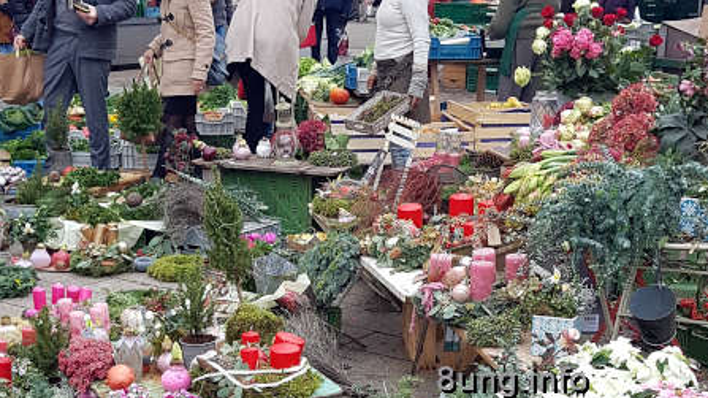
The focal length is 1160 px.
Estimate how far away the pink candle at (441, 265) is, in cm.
573.8
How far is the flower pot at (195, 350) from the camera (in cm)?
535.2
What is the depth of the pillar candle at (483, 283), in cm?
549.6
